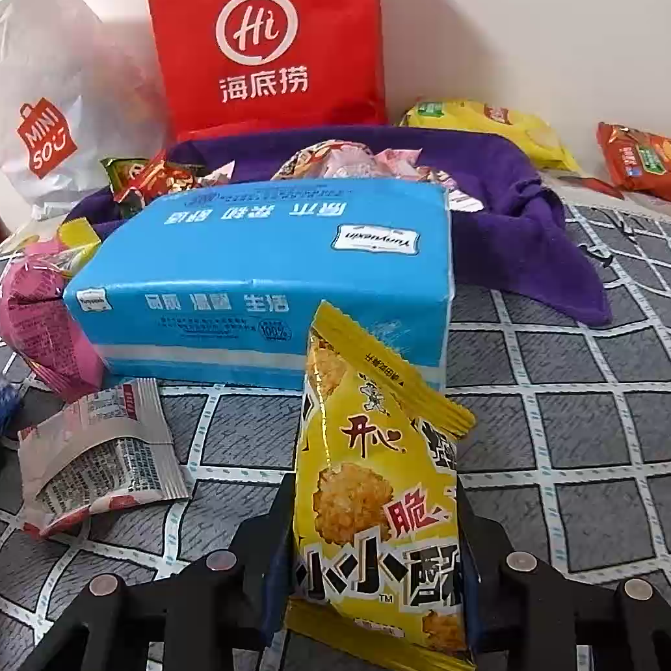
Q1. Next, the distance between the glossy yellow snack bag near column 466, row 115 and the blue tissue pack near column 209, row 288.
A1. Around 35.2 cm

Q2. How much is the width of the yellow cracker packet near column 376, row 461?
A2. Around 3.7 cm

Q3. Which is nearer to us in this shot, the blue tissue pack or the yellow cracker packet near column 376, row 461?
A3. The yellow cracker packet

